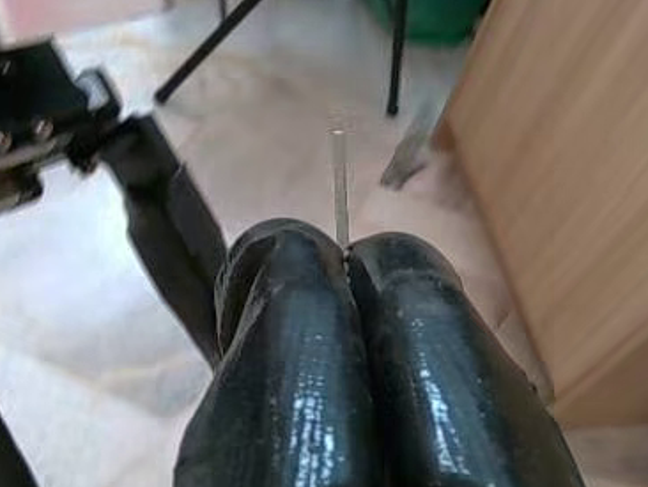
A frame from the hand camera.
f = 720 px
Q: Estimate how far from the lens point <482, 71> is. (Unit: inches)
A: That's 43.7 in.
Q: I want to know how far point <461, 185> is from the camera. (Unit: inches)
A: Its depth is about 48.9 in.
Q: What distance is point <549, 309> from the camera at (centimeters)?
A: Approximately 94.7 cm.
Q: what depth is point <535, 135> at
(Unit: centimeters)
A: Depth: 97.3 cm.
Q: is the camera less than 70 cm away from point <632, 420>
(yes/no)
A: no
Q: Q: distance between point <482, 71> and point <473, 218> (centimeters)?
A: I'd say 24.2 cm.
